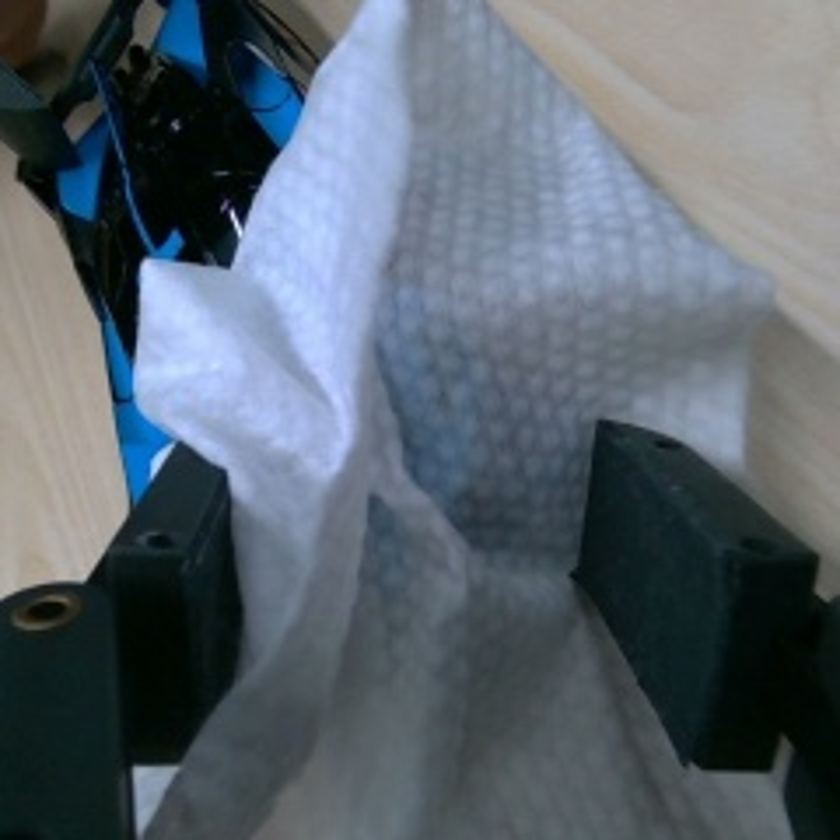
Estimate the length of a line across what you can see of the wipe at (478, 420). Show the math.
Physical size ~ 6.9 cm
Endpoints: (174, 430), (744, 412)
Size in the image = sqrt((744 - 174)**2 + (430 - 412)**2) = 570 px
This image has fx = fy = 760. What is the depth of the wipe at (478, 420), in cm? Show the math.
Distance = focal length * physical size / size in the image = 760 * 6.9 / 570 = 9.2 cm
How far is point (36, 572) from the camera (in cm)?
17.0
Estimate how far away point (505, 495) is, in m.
0.093
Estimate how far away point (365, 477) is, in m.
0.085
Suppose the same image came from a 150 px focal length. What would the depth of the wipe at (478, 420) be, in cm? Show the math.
Distance = focal length * physical size / size in the image = 150 * 6.9 / 570 = 1.8 cm
